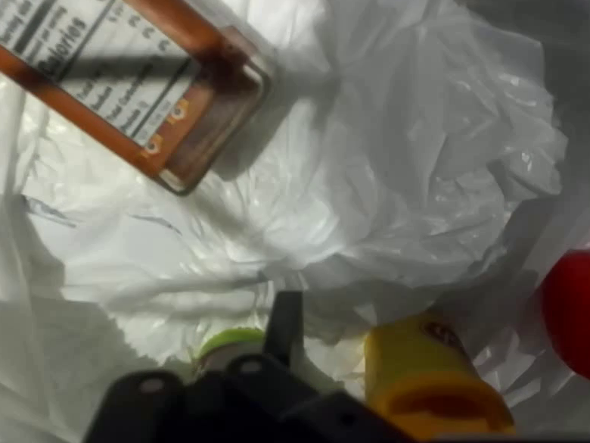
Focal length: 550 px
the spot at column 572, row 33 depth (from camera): 16.6 centimeters
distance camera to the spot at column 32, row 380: 18.2 centimeters
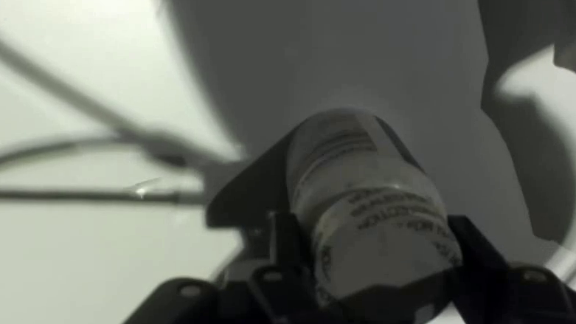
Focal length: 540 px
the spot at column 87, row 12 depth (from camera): 18.9 centimeters
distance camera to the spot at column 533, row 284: 12.2 centimeters
